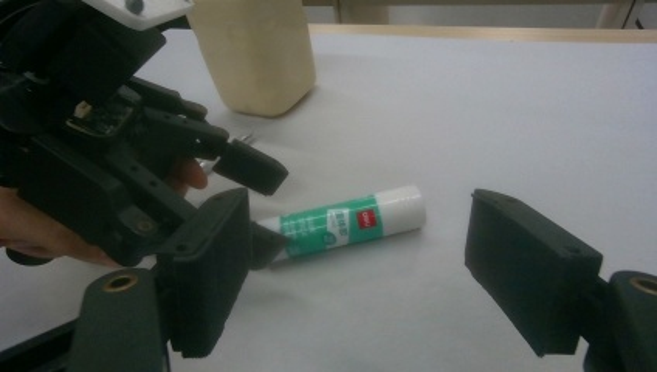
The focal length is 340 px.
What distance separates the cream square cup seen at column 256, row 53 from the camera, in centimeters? About 28.2 cm.
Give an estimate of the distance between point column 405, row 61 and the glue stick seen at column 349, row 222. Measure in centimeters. About 26.2 cm.
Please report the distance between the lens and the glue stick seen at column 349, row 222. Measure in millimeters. About 189 mm.
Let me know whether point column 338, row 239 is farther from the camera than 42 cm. No.
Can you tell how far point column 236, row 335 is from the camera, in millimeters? About 174 mm.
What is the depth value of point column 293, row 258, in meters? About 0.204 m.
